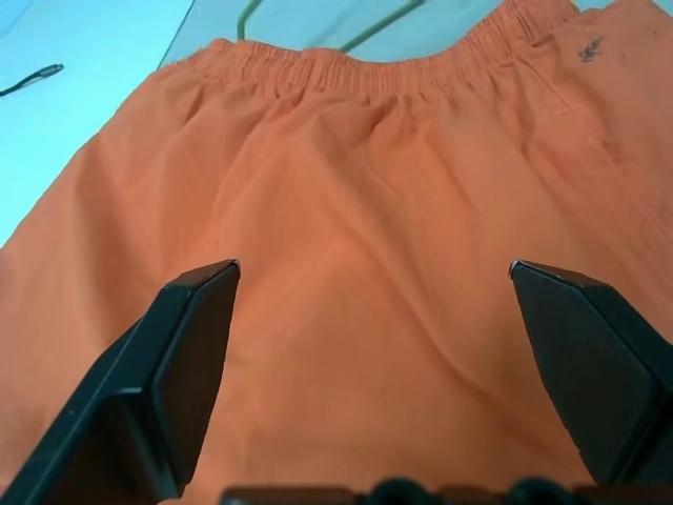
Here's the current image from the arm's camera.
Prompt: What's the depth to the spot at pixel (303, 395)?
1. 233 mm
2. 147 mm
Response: 2.

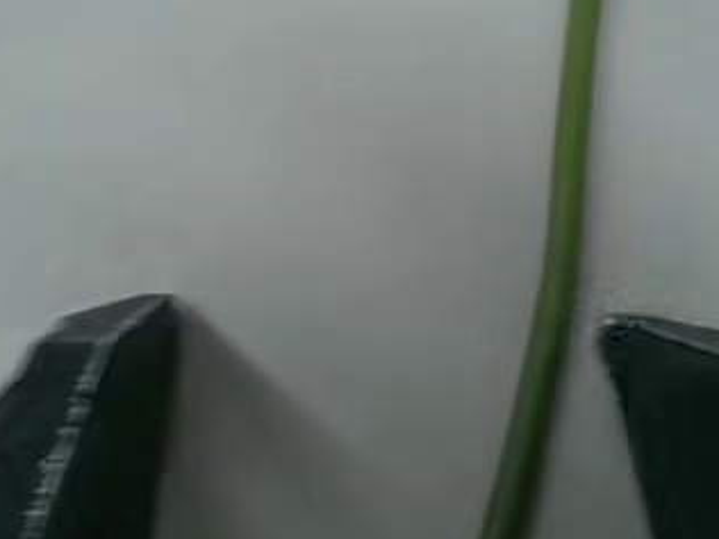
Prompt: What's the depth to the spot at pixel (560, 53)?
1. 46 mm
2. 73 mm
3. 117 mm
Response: 3.

